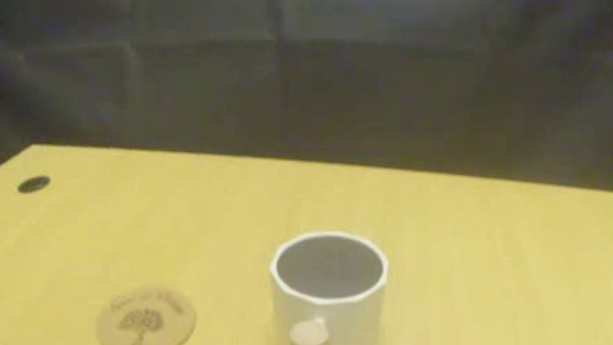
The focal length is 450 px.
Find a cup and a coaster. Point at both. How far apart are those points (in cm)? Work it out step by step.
Cup: pixel (330, 268), depth ≈ 34.0 cm
Coaster: pixel (144, 320), depth ≈ 34.7 cm
Gap across the image ≈ 16.8 cm
Depth gap = 34.7 − 34.0 = 0.7 cm
Straight-line distance = √(gap across the image² + depth gap²) = √(16.8² + 0.7²) = 16.8 cm
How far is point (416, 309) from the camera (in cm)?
39.5
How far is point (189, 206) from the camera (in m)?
0.53
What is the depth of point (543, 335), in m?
0.36
